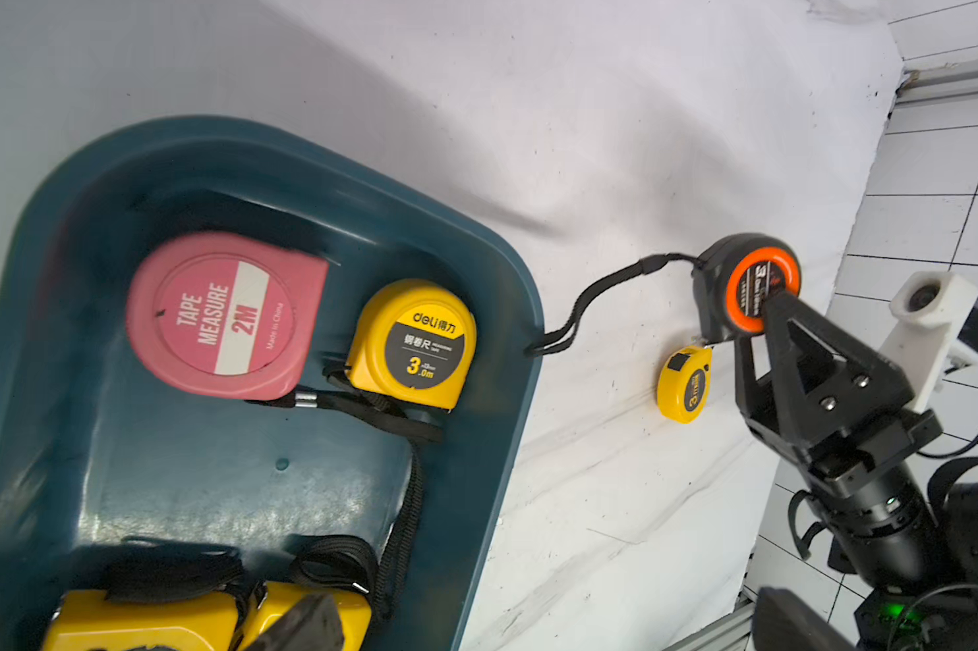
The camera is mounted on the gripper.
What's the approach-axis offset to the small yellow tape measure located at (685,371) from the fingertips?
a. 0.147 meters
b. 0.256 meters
b
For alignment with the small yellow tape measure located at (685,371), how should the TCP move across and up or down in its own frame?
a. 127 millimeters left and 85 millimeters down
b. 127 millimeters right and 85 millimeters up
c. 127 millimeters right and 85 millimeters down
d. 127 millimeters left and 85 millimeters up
c
